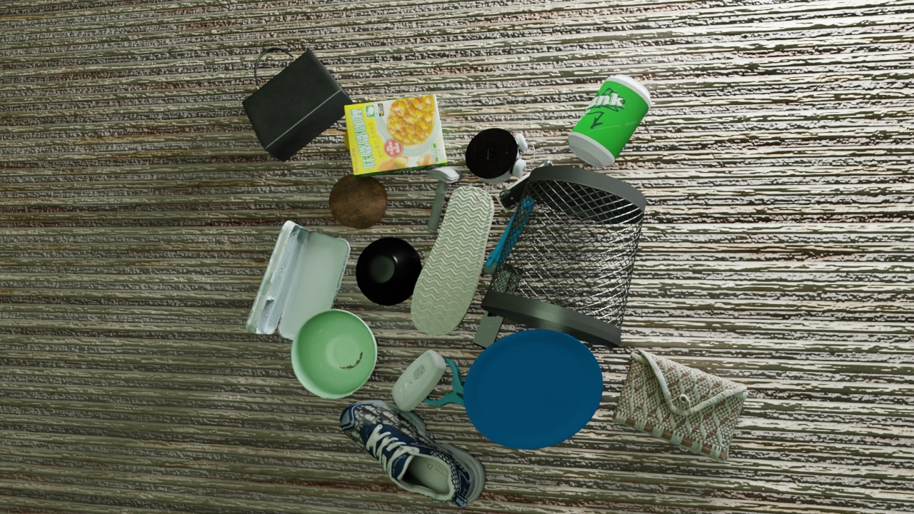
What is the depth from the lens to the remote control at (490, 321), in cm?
112.7
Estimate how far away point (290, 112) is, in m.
1.197
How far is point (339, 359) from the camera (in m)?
1.101
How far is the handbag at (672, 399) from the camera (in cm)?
103.6
